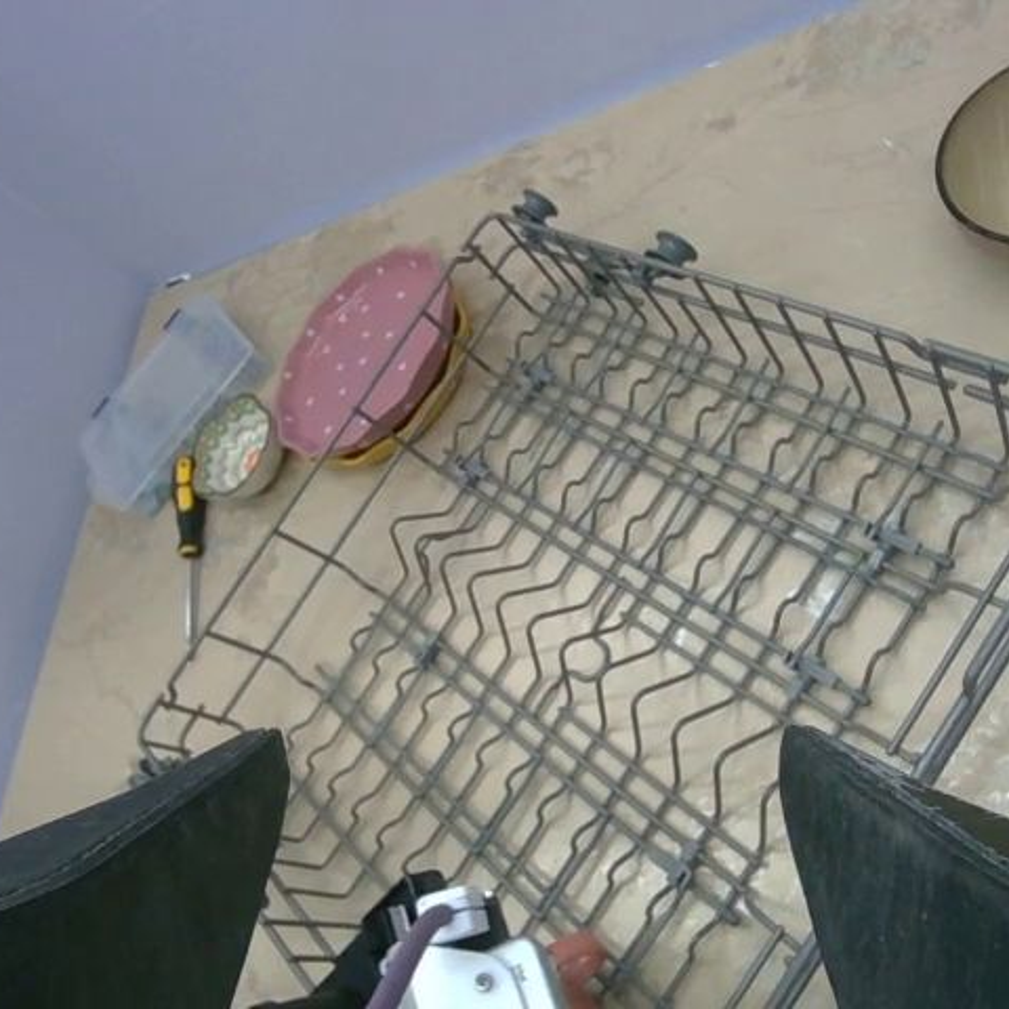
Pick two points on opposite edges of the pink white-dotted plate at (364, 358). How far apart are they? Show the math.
Physical size ≈ 19.4 cm
Edge pixels: (313, 458), (422, 251)
Size in pixels = √((422 - 313)² + (458 - 251)²) = 234 px
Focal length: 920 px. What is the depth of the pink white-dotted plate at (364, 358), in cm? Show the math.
Depth = focal length · physical size / size in pixels = 920 · 19.4 / 234 = 76.3 cm
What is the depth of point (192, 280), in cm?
103.6
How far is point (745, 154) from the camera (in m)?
0.664
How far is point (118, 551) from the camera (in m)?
0.889
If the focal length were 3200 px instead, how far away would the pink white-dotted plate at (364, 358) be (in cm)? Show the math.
Depth = focal length · physical size / size in pixels = 3200 · 19.4 / 234 = 265.3 cm
